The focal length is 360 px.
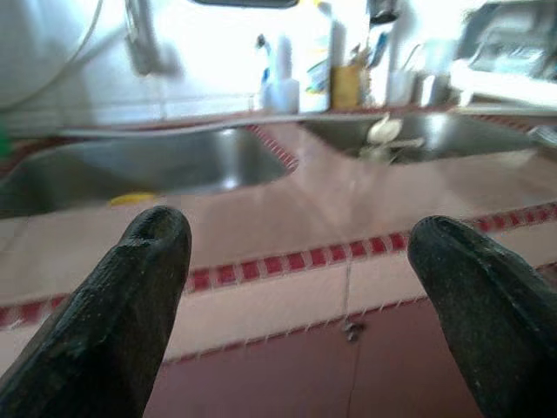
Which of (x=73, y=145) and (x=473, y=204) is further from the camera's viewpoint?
(x=73, y=145)

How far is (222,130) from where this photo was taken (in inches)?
27.24

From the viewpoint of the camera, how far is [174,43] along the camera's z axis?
68.7 cm

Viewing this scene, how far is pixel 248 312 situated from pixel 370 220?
14.4 centimetres

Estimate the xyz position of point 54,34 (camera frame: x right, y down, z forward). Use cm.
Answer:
(-39.9, -31.0, 62.0)

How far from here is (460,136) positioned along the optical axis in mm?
799

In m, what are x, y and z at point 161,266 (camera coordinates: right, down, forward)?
(-0.026, 0.013, 0.077)

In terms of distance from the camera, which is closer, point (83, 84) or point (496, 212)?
point (496, 212)

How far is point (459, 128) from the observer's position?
0.796 metres

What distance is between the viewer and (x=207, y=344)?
0.961ft

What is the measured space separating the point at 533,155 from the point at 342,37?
477 millimetres

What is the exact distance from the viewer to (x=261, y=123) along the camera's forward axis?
0.695 meters

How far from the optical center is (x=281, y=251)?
29.6 centimetres

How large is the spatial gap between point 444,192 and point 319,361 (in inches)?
10.18

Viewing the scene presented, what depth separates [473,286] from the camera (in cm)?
7.4

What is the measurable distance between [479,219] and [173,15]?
63.8 centimetres

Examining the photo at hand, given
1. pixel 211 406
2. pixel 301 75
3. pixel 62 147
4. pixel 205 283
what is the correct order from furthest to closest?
1. pixel 301 75
2. pixel 62 147
3. pixel 211 406
4. pixel 205 283

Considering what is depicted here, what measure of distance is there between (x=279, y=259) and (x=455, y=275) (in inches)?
8.36

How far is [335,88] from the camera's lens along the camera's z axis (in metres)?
0.799

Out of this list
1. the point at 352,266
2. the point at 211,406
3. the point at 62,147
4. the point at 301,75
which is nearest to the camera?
the point at 352,266

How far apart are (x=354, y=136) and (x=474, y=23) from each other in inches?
15.00

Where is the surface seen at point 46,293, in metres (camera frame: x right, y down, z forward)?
(-0.170, 0.061, 0.255)

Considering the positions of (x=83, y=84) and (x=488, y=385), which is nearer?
(x=488, y=385)
